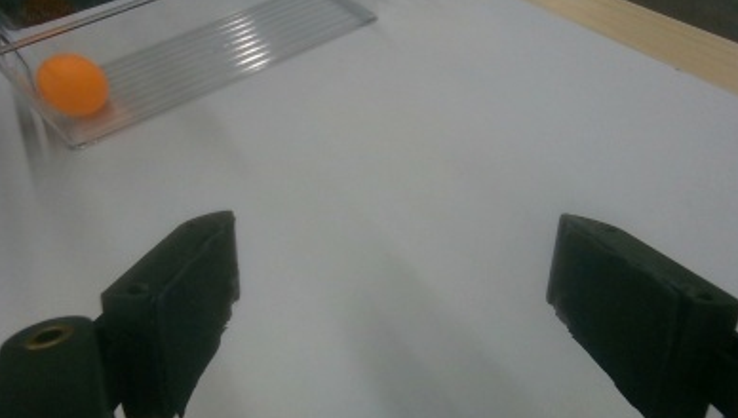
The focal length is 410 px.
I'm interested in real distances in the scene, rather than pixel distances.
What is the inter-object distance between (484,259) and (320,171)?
0.345 ft

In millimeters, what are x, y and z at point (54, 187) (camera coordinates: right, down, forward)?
(-196, -14, 249)

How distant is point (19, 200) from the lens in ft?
0.799

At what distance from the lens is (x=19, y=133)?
280 millimetres

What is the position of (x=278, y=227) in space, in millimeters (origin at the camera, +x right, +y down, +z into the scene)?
(-49, 10, 223)

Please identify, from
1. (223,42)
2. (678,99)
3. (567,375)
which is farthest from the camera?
(223,42)

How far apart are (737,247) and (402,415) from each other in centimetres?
17.9

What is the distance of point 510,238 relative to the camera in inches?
8.37

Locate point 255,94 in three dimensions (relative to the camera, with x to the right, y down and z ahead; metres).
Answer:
(-0.081, -0.082, 0.292)

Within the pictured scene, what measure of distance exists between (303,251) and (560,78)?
211mm

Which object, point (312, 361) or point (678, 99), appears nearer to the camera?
point (312, 361)

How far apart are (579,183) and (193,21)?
1.083 ft

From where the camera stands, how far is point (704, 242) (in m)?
0.206

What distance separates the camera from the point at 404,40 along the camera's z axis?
1.054 ft

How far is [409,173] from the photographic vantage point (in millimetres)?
242

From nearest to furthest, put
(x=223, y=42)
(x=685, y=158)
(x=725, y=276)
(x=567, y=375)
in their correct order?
(x=567, y=375) < (x=725, y=276) < (x=685, y=158) < (x=223, y=42)

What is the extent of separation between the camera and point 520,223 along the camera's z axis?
0.715 feet

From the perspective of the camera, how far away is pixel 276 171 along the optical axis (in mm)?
247

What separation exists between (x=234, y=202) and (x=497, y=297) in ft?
0.490

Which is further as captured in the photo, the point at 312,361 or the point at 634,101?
the point at 634,101

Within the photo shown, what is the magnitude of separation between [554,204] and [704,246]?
0.070 metres

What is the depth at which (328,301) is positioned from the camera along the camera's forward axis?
197mm
